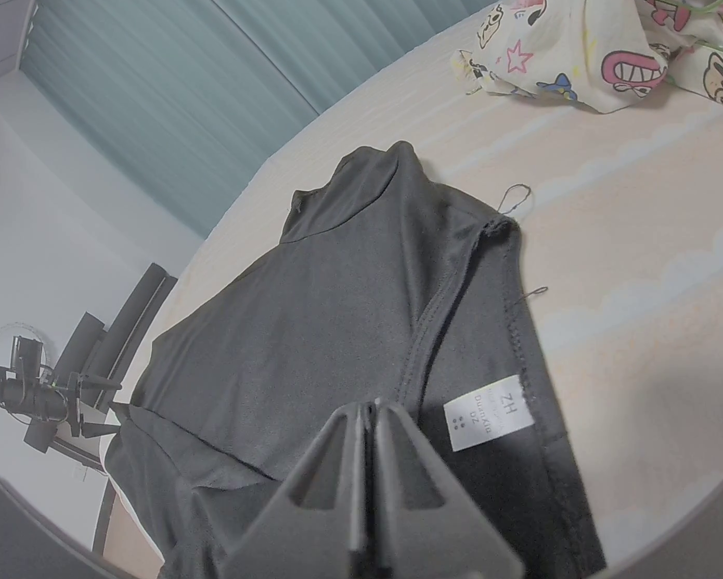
lens-to-point at (583, 334) distance (metres): 0.084
the point at (262, 268) camera distance (metres): 0.307
farther from lens, the point at (216, 123) or the point at (492, 333): point at (216, 123)
3D dist the point at (358, 17) to the point at (492, 333) (metres): 1.580
